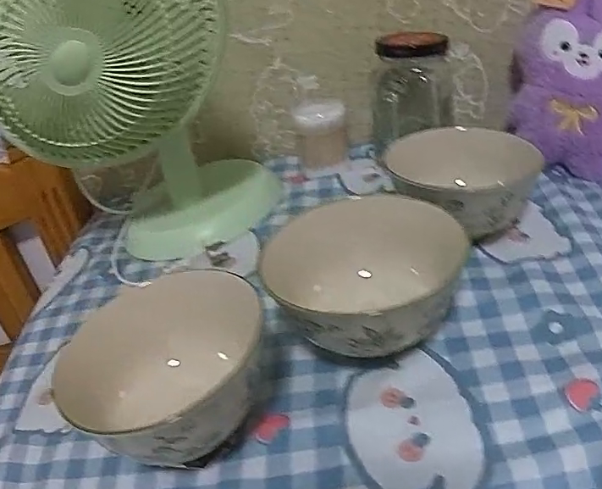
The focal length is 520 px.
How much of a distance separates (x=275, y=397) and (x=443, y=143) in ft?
0.859

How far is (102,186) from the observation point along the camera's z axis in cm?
64.7

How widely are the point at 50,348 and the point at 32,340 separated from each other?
3.3 centimetres

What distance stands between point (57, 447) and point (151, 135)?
24.2cm

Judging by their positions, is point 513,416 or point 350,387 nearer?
point 513,416

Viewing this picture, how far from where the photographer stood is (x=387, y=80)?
0.486 meters

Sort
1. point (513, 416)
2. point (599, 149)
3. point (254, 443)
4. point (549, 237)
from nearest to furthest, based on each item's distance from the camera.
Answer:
1. point (513, 416)
2. point (254, 443)
3. point (549, 237)
4. point (599, 149)

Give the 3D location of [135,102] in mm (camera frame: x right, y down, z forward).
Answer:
(-129, -111, 374)

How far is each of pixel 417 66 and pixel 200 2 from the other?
22.2 cm

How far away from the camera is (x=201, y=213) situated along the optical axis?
1.644 feet

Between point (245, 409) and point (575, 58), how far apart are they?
0.443 metres

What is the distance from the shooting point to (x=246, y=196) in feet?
1.683

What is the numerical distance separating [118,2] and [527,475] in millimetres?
393

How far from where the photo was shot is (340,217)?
1.166 ft

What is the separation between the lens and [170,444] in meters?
0.231

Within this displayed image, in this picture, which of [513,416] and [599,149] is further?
[599,149]

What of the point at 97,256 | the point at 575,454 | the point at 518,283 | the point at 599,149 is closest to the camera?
the point at 575,454

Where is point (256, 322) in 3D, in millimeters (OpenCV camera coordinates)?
(-23, 39, 264)

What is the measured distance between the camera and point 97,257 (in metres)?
0.518

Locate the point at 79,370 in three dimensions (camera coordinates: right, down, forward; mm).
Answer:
(-131, 62, 277)

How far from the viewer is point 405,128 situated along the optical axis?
1.633 ft

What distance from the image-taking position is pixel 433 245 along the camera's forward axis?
1.063 feet

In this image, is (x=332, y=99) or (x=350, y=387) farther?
(x=332, y=99)
